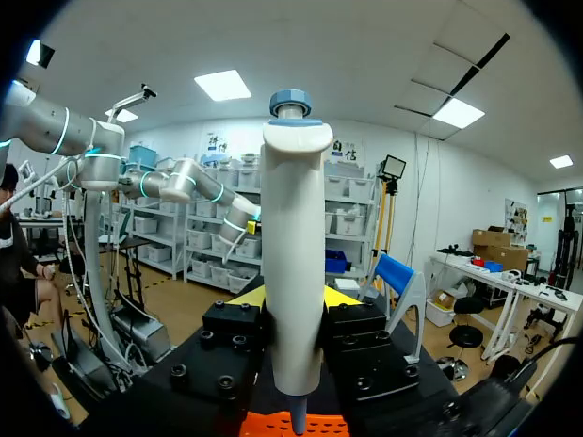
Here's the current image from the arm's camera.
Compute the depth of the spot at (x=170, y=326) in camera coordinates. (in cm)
Around 138.2 centimeters.

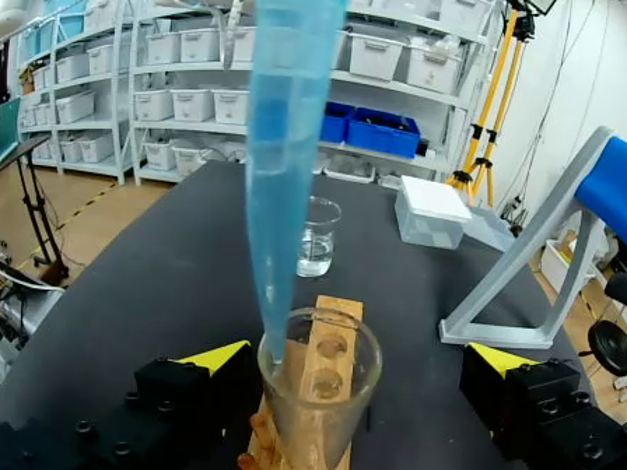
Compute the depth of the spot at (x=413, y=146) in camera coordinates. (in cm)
Around 156.2 centimeters.

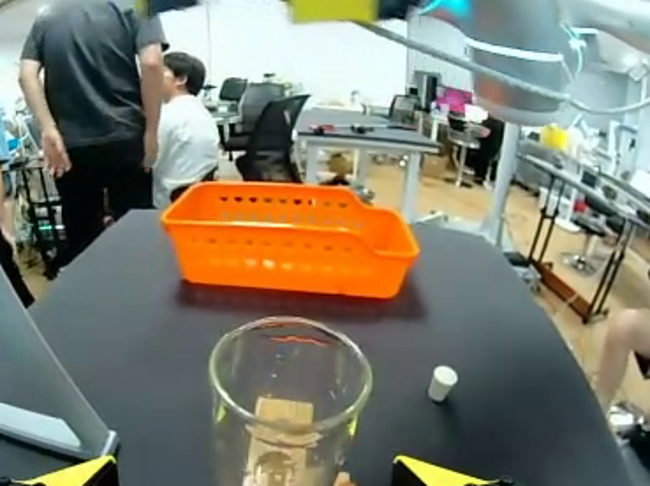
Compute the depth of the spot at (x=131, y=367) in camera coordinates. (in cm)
Around 29.9 centimeters.

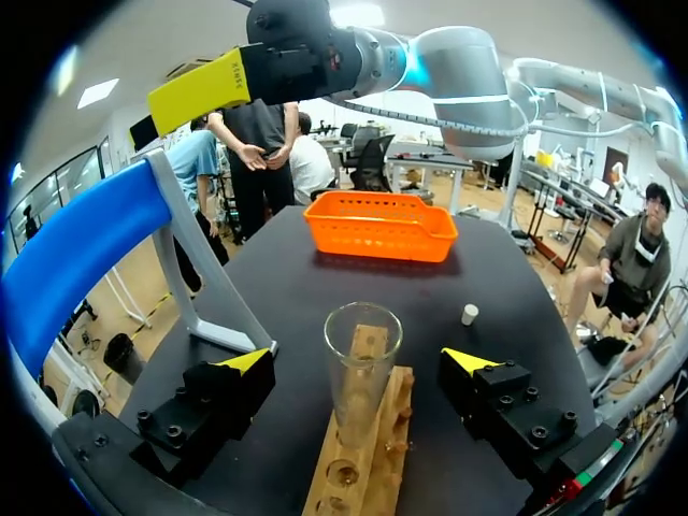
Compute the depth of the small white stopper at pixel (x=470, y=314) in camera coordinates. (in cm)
Around 29.2 centimeters.

